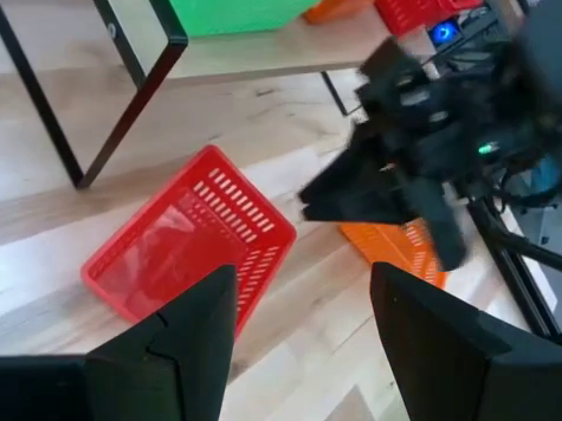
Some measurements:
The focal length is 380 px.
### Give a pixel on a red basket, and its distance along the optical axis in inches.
(187,253), 13.3 in

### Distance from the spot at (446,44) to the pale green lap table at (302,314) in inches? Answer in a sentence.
The camera can't see the pale green lap table from here.

